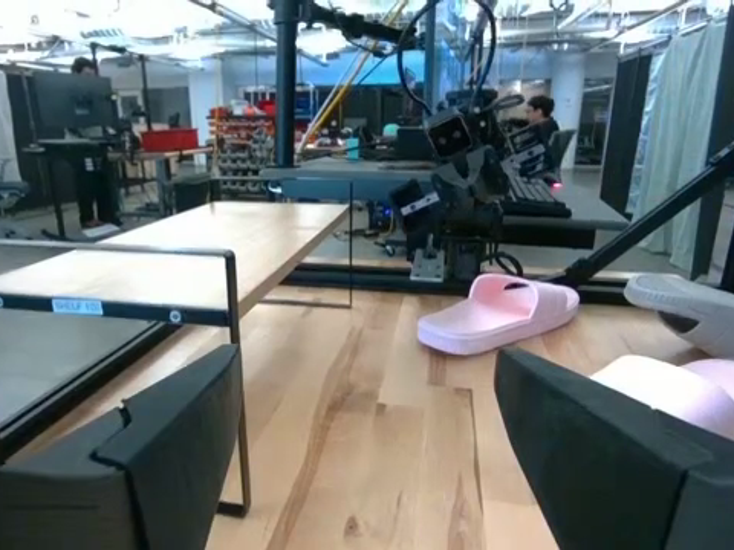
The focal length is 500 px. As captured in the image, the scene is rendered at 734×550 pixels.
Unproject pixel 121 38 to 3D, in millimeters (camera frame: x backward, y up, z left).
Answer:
(-3463, 1727, 1794)

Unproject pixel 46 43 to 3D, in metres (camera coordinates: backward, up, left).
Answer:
(-3.455, 1.717, 2.372)

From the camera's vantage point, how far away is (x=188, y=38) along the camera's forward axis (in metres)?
3.442

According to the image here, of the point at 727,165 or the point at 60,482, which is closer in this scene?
the point at 60,482

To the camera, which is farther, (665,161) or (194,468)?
(665,161)

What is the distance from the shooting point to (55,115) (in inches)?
115.82

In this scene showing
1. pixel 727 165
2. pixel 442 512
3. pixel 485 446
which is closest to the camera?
pixel 442 512

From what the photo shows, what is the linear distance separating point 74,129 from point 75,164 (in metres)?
0.229

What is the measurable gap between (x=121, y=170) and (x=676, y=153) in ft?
10.865

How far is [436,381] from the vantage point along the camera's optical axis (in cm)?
40.4

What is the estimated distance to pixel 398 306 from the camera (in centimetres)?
52.7

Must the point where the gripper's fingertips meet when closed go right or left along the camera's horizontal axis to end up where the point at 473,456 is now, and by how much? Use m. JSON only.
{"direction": "right", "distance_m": 0.067}

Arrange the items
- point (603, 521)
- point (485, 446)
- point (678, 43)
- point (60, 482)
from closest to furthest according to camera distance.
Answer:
point (60, 482) < point (603, 521) < point (485, 446) < point (678, 43)

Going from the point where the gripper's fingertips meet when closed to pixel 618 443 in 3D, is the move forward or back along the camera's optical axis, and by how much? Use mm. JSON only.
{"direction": "back", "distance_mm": 39}

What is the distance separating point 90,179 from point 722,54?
3527 mm

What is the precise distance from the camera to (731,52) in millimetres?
2241

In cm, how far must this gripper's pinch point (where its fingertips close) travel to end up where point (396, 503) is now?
21.3

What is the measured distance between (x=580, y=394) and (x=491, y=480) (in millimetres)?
253

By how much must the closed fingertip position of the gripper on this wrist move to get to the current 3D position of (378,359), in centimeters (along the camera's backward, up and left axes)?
(-32.1, -5.3, -0.8)

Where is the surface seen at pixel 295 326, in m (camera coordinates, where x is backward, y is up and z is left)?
(-0.483, -0.050, 0.071)

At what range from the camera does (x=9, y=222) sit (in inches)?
135.77

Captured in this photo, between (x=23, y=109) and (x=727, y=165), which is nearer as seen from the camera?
(x=727, y=165)

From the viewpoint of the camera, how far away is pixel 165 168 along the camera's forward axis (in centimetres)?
306.4

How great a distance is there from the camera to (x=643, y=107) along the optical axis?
2925 millimetres

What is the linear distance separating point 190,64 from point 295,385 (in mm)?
3652

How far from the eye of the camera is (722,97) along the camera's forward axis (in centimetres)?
229.9

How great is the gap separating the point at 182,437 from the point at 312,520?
0.772 ft
